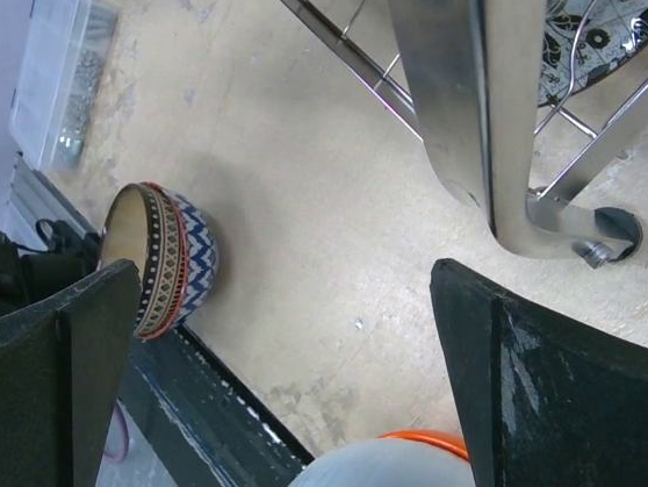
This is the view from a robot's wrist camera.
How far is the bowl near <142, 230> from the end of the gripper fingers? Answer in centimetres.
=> 22.3
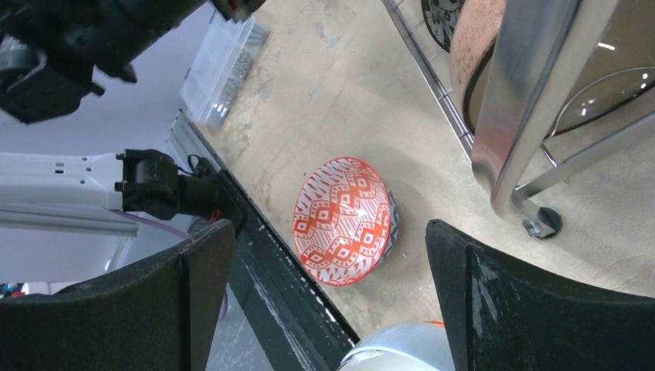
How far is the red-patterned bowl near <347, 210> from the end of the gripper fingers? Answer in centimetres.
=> 21.0
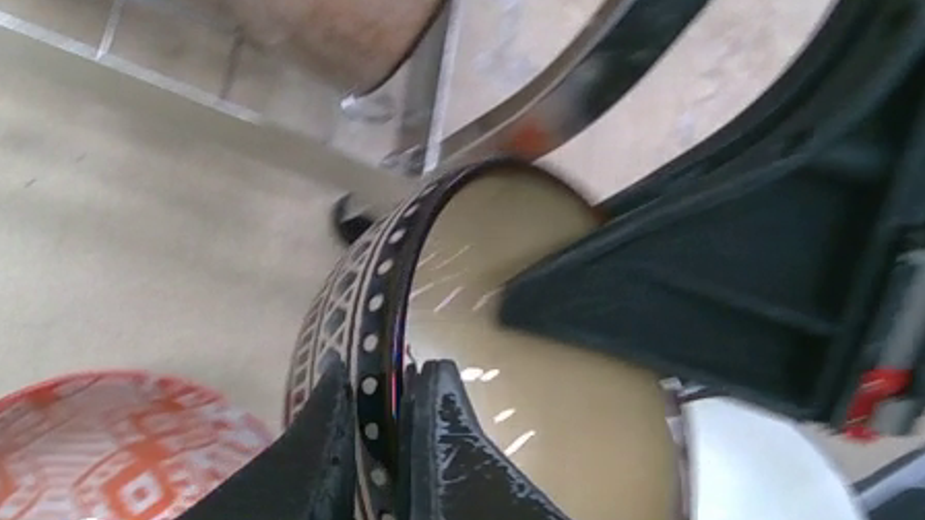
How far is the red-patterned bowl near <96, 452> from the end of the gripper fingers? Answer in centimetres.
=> 16.6
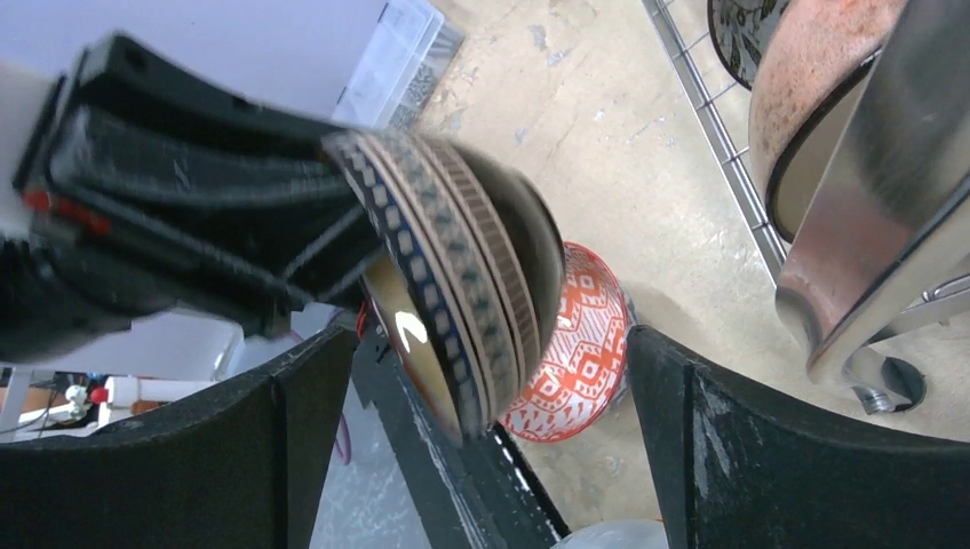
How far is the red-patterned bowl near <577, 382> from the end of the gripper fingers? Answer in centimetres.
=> 19.1
